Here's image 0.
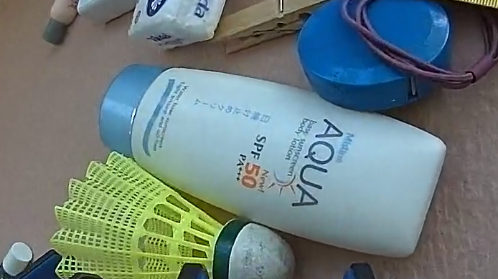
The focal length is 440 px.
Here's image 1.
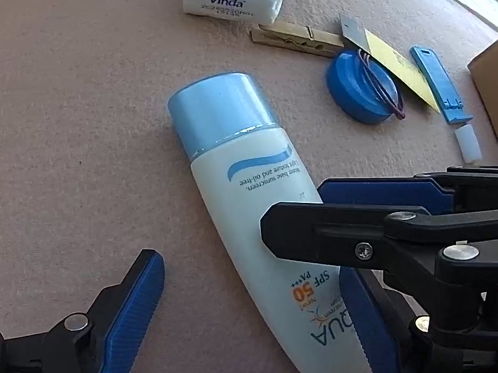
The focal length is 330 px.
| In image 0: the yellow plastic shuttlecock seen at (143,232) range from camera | 14.0 cm |
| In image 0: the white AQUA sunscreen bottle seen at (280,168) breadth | 4.5 cm |
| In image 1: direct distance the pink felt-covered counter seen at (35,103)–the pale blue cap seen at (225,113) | 9.0 cm |
